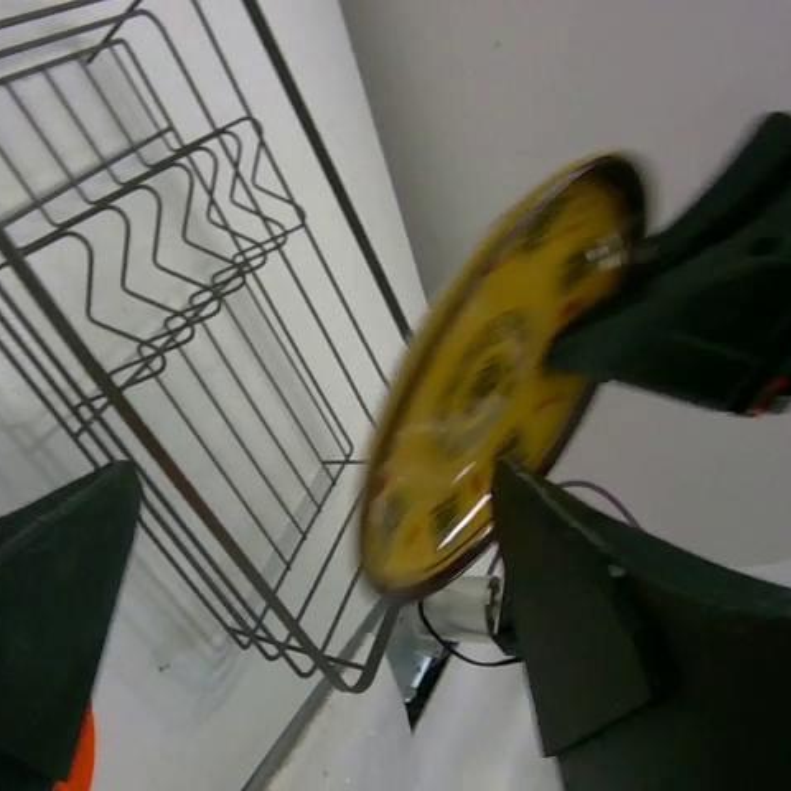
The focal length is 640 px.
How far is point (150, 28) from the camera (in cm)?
46.1
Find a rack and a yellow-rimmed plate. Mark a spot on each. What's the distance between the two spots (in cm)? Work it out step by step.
Rack: at (73, 163), depth ≈ 38.9 cm
Yellow-rimmed plate: at (475, 396), depth ≈ 20.5 cm
Difference in the image plane ≈ 24.8 cm
Depth difference = 38.9 - 20.5 = 18.4 cm
Total distance = √(difference in the image plane² + depth difference²) = √(24.8² + 18.4²) = 30.9 cm
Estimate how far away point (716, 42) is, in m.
0.61
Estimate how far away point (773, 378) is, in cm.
22.9
